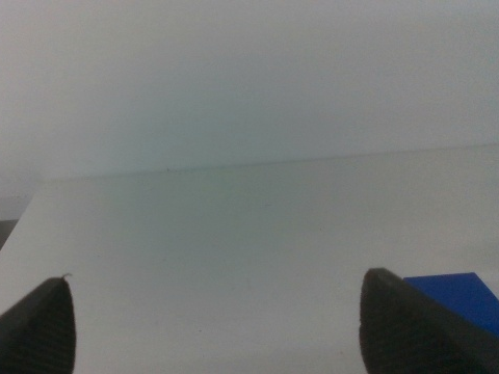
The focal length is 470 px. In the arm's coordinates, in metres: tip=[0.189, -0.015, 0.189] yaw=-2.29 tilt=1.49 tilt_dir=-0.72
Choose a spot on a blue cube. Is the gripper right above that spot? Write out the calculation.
Blue cube: at (464, 299)
Where the gripper would land: below the picture
Error right in the picture ≈ 0.158 m
Error up in the picture ≈ 0.142 m
Picture right, in the arm's axes = (cos(yaw), sin(yaw)) = (cos(-2.29), sin(-2.29)) = (-0.659, -0.752)
Picture up, in the arm's axes = (-sin(yaw), cos(yaw)) = (0.752, -0.659)
Move = error right · picture right + error up · picture up = 0.158 · (-0.659, -0.752) + 0.142 · (0.752, -0.659) = (0.003, -0.212) m
Goal = tip + move = (0.189, -0.015) + (0.003, -0.212) = (0.192, -0.227) m
Distance to move = √(0.003² + (-0.212)²) = 0.212 m
Lined up (within 0.02 m)? 0.212 ≥ 0.02, so no
